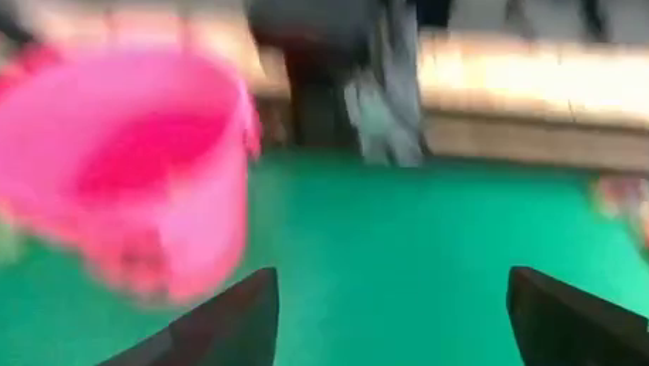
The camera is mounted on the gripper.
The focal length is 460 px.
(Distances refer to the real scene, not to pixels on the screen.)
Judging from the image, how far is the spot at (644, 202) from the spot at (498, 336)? about 18.3 centimeters
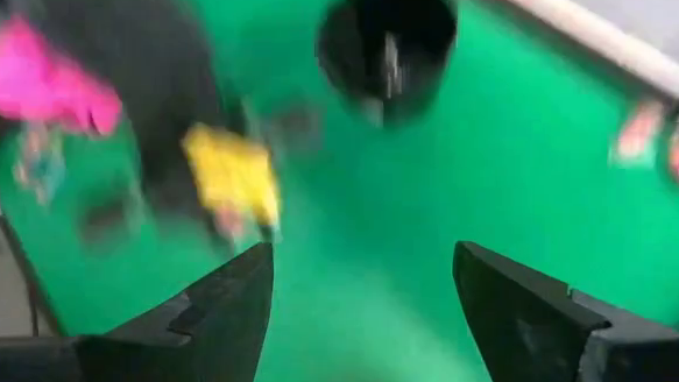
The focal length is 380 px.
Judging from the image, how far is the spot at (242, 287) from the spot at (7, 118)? about 80.3 centimeters
